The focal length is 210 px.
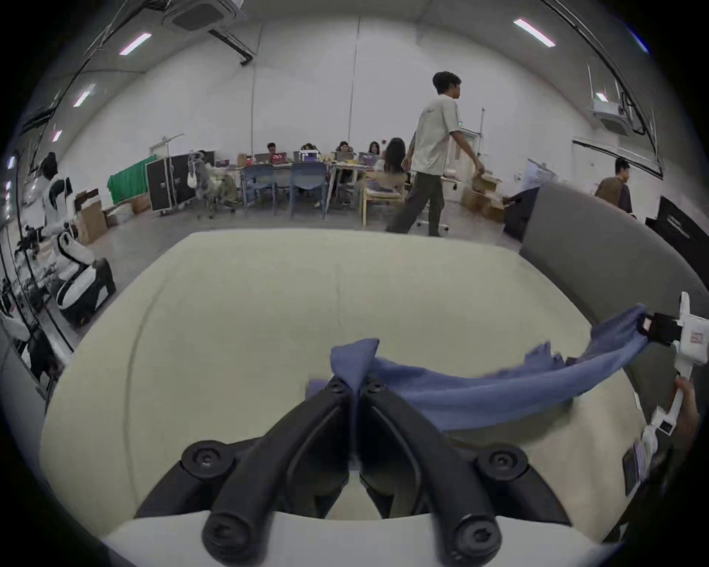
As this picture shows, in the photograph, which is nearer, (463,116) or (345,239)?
(345,239)

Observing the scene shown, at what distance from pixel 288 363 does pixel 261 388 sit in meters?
0.08

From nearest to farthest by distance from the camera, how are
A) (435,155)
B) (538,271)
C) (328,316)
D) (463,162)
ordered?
(328,316) < (538,271) < (435,155) < (463,162)

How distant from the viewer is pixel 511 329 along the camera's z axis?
505 mm

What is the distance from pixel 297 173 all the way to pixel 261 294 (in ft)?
8.11

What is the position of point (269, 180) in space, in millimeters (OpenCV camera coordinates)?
(-1309, -1595, 2810)

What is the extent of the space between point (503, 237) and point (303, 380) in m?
4.13

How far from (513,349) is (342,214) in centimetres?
306.5

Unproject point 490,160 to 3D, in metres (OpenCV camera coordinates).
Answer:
(4.074, -3.760, 4.762)

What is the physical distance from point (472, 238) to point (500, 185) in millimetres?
4440

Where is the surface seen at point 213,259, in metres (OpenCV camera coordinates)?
(-0.577, -0.101, 0.731)

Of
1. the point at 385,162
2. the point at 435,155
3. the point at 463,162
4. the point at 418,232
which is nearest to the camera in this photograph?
the point at 435,155

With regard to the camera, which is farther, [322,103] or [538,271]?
[322,103]

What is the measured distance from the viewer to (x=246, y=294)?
0.56m

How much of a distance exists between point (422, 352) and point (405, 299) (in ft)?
0.64

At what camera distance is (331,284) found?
64.1 centimetres

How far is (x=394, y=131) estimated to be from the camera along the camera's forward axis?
445.8 cm

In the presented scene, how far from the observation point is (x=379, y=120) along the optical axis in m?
4.30

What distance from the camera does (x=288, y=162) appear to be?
3.12m

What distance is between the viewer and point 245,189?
9.366 feet

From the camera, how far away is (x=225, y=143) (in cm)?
426.0

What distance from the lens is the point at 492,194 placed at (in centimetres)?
439.4

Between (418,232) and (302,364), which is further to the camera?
(418,232)
